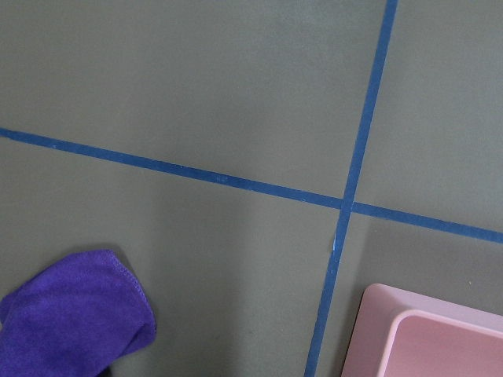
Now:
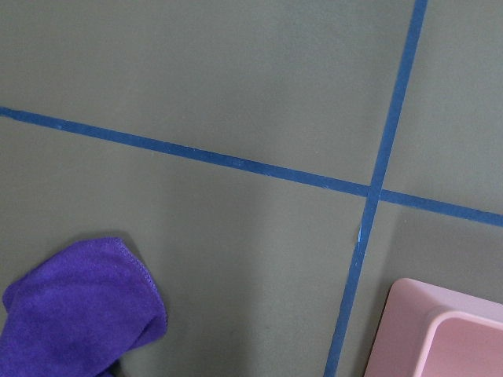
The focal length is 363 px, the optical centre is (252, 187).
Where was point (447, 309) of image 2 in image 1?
[407, 308]
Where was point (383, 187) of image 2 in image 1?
[355, 200]
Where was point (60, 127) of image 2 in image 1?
[55, 146]
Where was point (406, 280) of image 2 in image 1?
[376, 285]
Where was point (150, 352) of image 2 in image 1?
[140, 358]
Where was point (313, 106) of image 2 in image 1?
[291, 127]
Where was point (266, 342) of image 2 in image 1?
[249, 346]
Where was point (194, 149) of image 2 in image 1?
[181, 166]
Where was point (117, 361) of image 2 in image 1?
[108, 368]
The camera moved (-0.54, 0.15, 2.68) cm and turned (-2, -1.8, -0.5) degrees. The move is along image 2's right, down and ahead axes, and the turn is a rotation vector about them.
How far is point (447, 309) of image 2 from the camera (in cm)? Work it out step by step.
Match in image 1: (407, 308)
Lens distortion: small
With the camera's turn undone = (407, 308) rotated by (2, 1.8, 0.5) degrees = (418, 297)
Parallax in x = 418 - 447 = -29 px
Pixels from centre = 418 - 252 = 166 px
Depth = (focal length * move right - pixels from centre * move ahead) / parallax = (363 * (-0.54) - 166 * 2.68) / (-29) = (-196.02 - 444.88) / (-29) = -640.9 / (-29) = 22.1 cm
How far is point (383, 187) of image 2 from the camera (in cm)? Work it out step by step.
Match in image 1: (355, 200)
Lens distortion: small
With the camera's turn undone = (355, 200) rotated by (2, 1.8, 0.5) degrees = (367, 188)
Parallax in x = 367 - 383 = -16 px
Pixels from centre = 367 - 252 = 115 px
Depth = (focal length * move right - pixels from centre * move ahead) / parallax = (363 * (-0.54) - 115 * 2.68) / (-16) = (-196.02 - 308.2) / (-16) = -504.22 / (-16) = 31.5 cm
